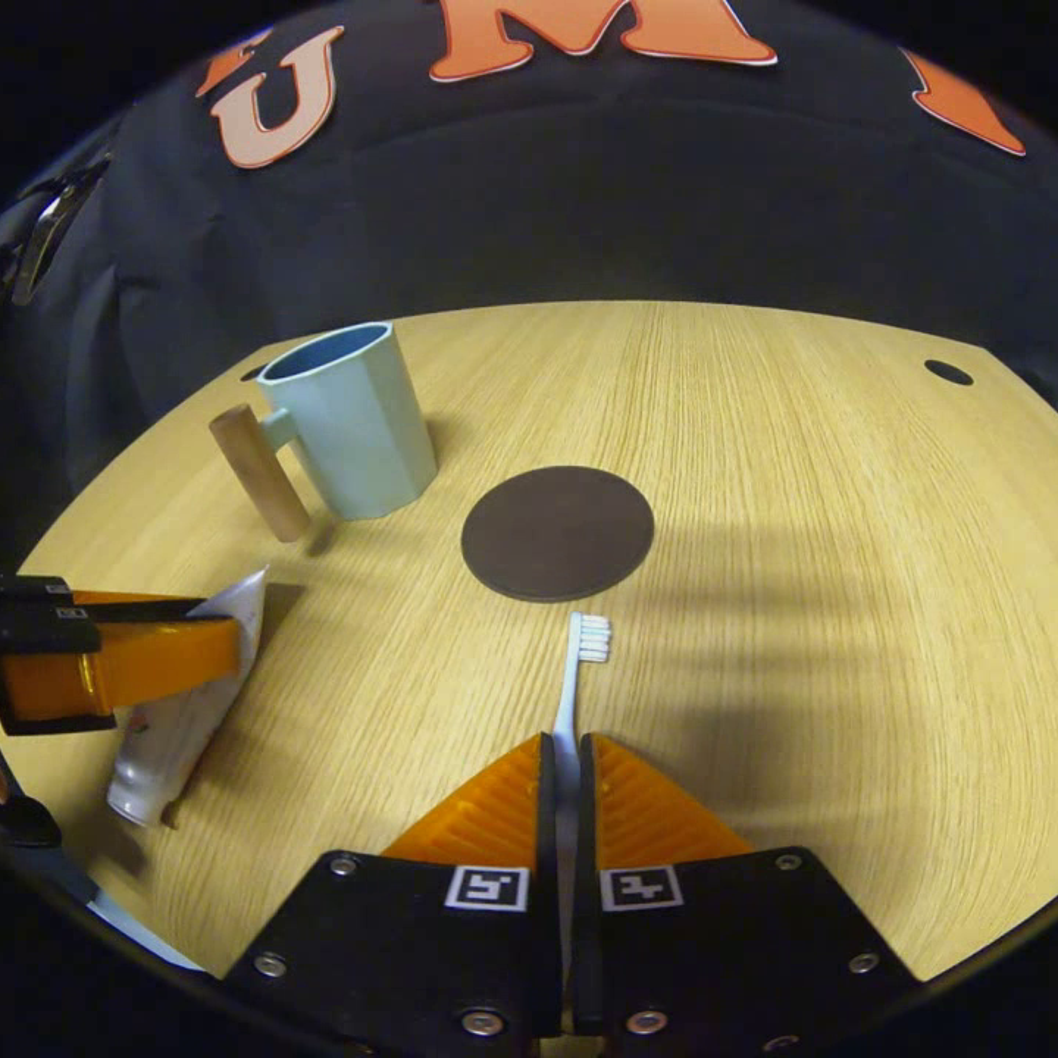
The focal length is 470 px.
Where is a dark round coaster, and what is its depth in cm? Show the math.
Pixel: (559, 526)
Endpoints: (462, 534), (653, 534)
Size in the image = 653 - 462 = 191 px
Physical size ≈ 8.6 cm
Distance from the camera = focal length * physical size / size in the image = 470 * 8.6 / 191 = 21.2 cm
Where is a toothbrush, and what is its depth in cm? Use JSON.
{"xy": [591, 634], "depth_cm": 16.7}
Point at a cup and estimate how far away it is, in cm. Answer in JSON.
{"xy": [337, 384], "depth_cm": 16.8}
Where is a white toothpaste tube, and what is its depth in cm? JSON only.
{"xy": [185, 714], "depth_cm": 13.0}
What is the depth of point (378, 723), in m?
0.150
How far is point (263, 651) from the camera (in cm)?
17.8
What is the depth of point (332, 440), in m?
0.187
